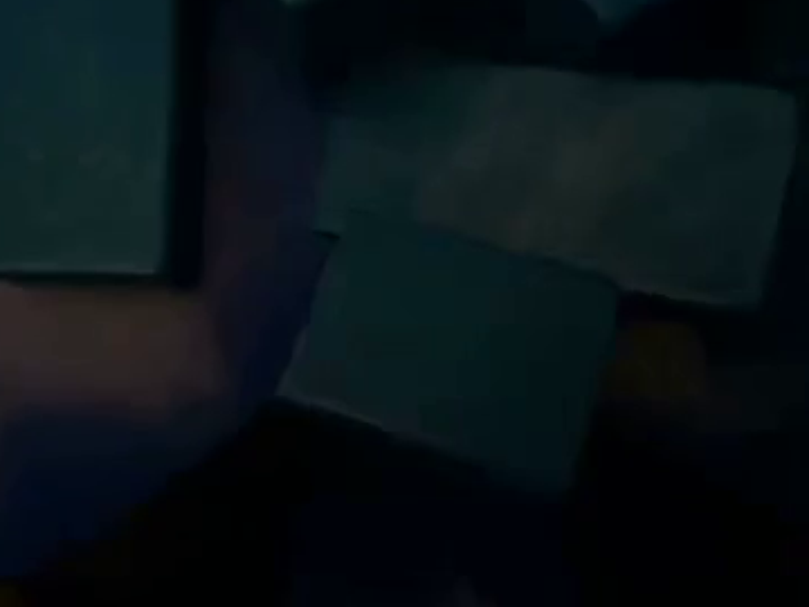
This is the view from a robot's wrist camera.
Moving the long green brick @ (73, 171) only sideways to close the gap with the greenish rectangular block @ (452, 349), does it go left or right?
Right
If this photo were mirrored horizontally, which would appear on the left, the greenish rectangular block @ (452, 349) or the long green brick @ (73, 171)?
The greenish rectangular block
